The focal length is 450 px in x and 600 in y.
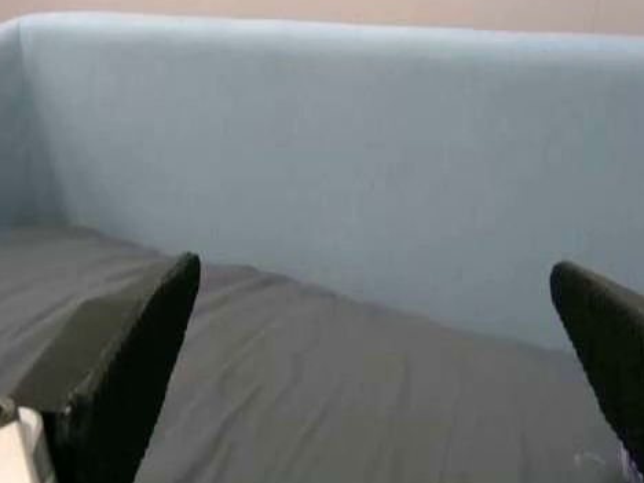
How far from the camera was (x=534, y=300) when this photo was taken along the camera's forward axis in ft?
1.853

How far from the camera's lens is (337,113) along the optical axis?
2.117 ft

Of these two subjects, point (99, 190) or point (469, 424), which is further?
point (99, 190)

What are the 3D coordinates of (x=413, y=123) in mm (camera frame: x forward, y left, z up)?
(596, -122, 117)

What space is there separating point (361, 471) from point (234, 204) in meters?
0.445

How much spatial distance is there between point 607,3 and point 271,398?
632 millimetres

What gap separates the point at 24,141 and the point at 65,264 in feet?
1.286

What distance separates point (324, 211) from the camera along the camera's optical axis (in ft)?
2.199

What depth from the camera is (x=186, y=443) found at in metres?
0.407

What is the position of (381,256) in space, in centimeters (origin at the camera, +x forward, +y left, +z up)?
(63.8, -8.6, -1.7)

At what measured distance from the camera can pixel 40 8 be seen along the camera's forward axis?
1062 millimetres

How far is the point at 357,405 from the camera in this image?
0.457 meters

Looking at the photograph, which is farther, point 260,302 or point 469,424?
point 260,302

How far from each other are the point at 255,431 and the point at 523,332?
14.85 inches

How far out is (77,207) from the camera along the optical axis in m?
0.926

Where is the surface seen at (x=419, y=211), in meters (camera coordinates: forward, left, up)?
(0.606, -0.133, 0.030)

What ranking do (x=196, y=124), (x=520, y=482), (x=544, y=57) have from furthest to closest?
(x=196, y=124), (x=544, y=57), (x=520, y=482)

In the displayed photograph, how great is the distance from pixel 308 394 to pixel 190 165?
0.435 metres

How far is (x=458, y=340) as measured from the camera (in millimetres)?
560

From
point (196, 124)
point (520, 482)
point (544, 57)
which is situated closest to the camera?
point (520, 482)

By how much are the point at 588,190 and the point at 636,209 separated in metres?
0.053

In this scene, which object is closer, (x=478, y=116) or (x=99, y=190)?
(x=478, y=116)

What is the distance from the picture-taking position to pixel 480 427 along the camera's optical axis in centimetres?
43.5
